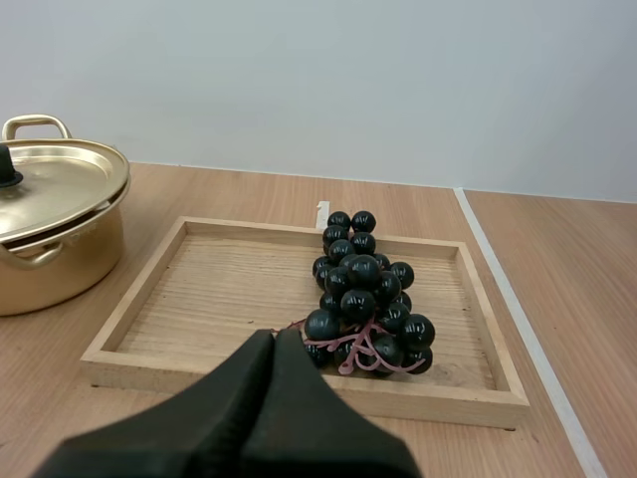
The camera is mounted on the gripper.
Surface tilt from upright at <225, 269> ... 89 deg
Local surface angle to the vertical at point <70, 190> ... 82 deg
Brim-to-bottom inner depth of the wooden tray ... 16 mm
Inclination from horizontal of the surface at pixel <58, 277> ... 75 deg
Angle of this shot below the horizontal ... 36 deg
